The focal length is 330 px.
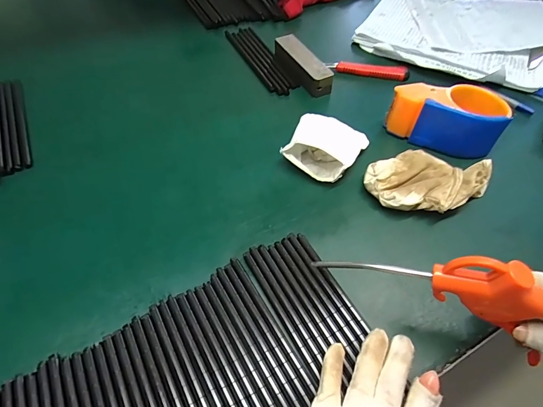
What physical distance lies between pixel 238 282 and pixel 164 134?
0.24 meters

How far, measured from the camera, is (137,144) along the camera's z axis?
0.44 metres

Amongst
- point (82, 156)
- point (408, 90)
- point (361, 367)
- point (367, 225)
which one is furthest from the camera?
point (82, 156)

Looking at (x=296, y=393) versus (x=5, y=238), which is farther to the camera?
(x=5, y=238)

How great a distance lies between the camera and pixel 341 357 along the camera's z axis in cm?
25.8

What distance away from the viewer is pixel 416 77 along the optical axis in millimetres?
498

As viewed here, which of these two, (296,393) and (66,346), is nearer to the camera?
(296,393)

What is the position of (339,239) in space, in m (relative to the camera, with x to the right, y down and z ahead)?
(0.070, 0.037, 0.334)

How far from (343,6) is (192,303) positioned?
663 mm

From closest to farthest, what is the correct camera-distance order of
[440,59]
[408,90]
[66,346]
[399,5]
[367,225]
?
1. [66,346]
2. [367,225]
3. [408,90]
4. [440,59]
5. [399,5]

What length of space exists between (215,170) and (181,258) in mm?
116

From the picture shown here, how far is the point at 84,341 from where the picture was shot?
285 mm

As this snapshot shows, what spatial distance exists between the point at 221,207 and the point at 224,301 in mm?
107

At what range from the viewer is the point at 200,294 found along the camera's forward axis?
301 mm

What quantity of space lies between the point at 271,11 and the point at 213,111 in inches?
10.99

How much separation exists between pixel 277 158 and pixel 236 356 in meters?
0.22

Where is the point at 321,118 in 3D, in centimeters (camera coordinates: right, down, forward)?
(6.4, -10.6, 41.1)

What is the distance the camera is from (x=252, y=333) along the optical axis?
281 millimetres

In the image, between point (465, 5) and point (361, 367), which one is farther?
point (465, 5)

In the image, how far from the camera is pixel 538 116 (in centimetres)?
44.8

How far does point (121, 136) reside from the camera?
44.8cm

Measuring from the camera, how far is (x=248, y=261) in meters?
0.32

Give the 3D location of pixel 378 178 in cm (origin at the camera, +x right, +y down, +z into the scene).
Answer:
(12.1, -2.8, 36.2)
